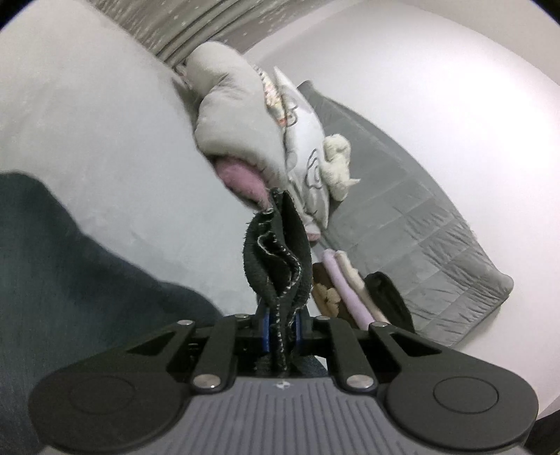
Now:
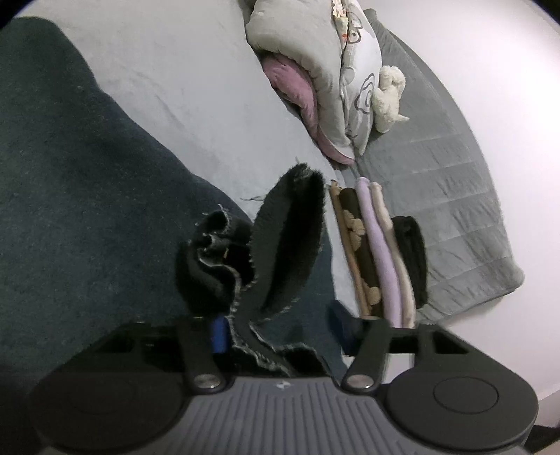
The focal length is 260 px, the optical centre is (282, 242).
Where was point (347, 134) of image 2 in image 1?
[306, 212]
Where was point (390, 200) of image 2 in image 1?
[362, 261]
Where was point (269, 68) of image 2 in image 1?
[222, 170]
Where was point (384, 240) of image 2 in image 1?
[359, 300]
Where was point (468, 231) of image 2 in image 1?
[445, 262]
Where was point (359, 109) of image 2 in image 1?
[311, 186]
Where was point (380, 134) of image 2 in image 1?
[339, 202]
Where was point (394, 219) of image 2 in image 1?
[365, 278]
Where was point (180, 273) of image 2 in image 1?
hidden
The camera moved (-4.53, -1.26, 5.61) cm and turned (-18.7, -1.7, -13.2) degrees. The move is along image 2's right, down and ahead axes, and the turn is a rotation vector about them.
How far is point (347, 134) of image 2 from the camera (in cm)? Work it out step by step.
Match in image 1: (306, 212)
Lens distortion: too large to triangulate
Depth by eye ≈ 83.1 cm
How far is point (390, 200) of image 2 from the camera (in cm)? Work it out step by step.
Match in image 1: (362, 261)
Lens distortion: too large to triangulate
Depth by eye ≈ 93.2 cm
